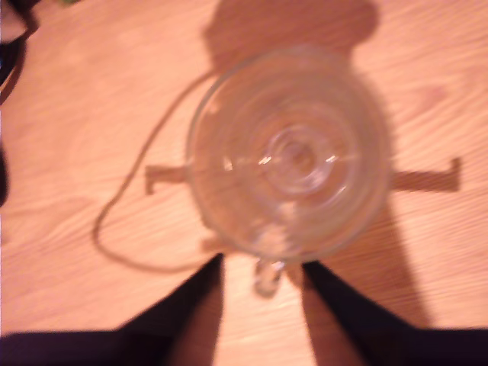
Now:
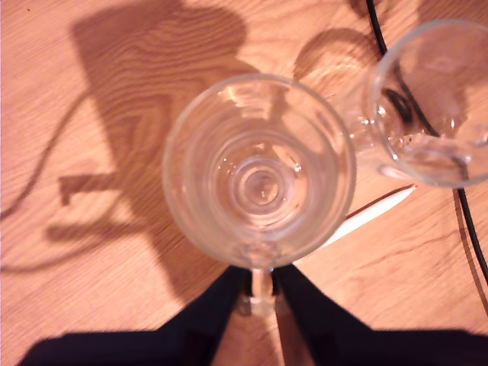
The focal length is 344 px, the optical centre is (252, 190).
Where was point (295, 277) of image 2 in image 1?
on the gripper
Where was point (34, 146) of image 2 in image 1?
[383, 59]
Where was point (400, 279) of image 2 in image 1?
out of view
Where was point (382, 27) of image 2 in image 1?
out of view
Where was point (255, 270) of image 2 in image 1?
moved
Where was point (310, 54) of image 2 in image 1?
out of view
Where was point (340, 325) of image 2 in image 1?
on the gripper
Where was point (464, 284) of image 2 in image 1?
out of view
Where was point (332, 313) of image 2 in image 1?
on the gripper
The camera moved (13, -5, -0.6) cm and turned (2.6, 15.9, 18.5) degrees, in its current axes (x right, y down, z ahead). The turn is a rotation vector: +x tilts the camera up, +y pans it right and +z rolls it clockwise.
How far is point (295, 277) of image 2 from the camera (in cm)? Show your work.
In image 1: it moves with the camera, so can't triangulate
Estimated depth ≈ 10.8 cm
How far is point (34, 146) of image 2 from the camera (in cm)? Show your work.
In image 1: (383, 59)
Lens distortion: small
With the camera's turn undone = (383, 59) rotated by (-2.6, -15.9, -18.5) degrees = (240, 64)
Shift in x = 240 − 34 = 206 px
Pixels from centre = 240 − 252 = -12 px
Depth = (focal length × move right − pixels from centre × move ahead) / shift = (344 × 13 − (-12) × (-0.6)) / 206 = (4472 − 7.2) / 206 = 4464.8 / 206 = 21.7 cm
